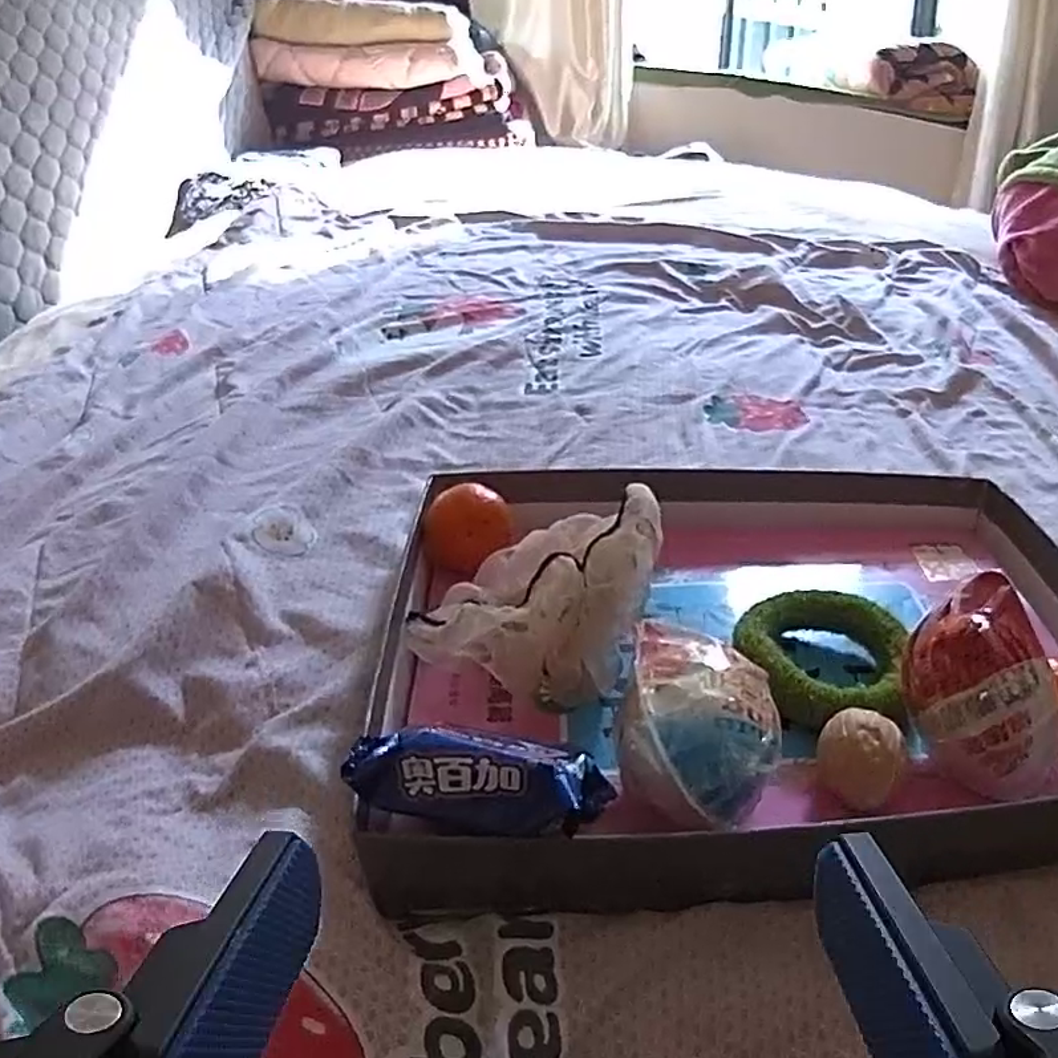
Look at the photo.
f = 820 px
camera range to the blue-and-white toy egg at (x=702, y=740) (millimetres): 231
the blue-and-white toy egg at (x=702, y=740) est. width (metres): 0.049
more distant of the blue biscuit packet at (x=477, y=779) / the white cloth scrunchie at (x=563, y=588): white cloth scrunchie
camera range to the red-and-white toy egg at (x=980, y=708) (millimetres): 246
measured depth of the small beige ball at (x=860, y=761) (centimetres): 25.1
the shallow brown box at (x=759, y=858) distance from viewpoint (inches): 8.9
